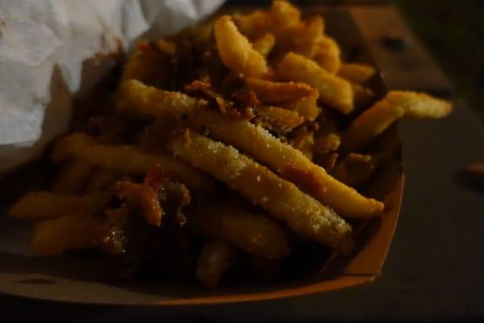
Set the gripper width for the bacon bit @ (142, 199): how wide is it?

1.3 cm.

